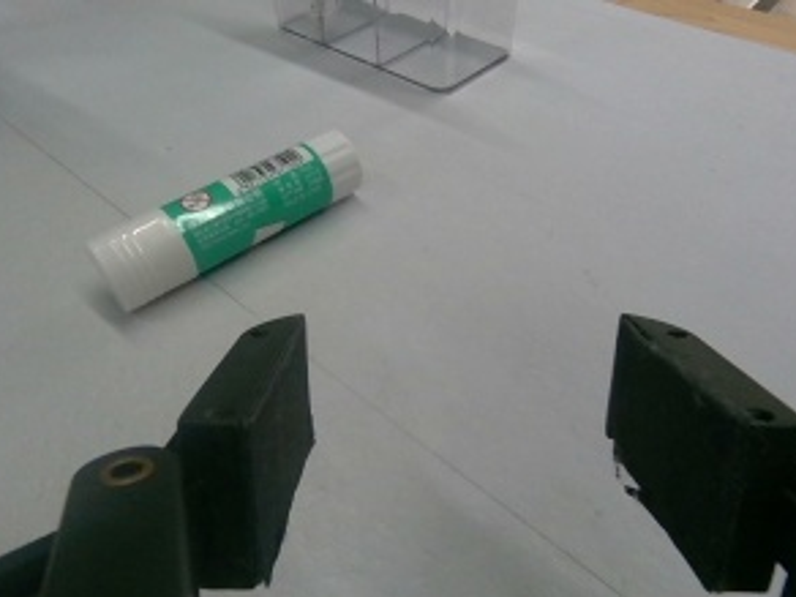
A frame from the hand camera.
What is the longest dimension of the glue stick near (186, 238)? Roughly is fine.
95 millimetres
